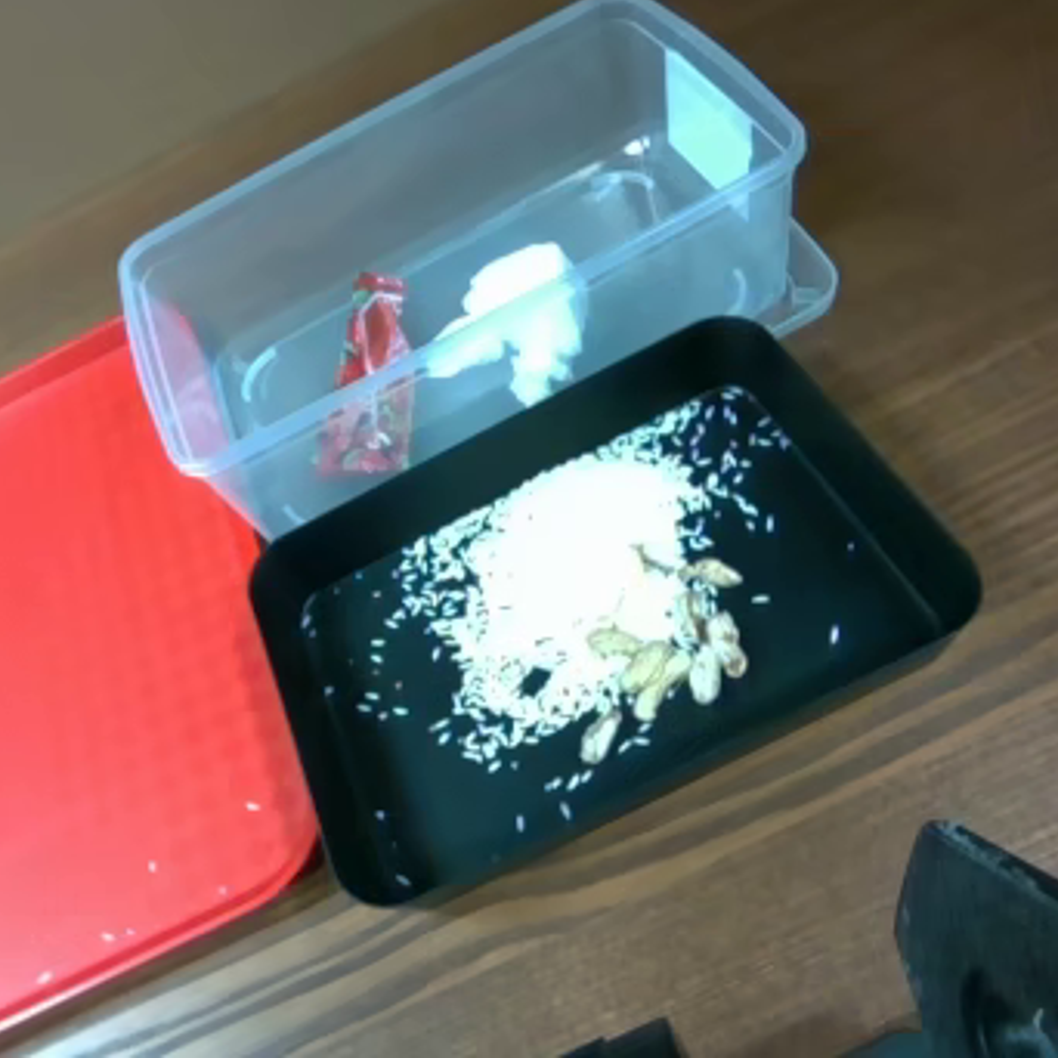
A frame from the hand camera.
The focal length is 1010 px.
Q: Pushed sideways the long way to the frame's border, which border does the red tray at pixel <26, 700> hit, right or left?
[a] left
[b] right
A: [b] right
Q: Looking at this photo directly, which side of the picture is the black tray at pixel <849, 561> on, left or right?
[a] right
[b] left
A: [a] right
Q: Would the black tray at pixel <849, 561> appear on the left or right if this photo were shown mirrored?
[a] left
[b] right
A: [a] left
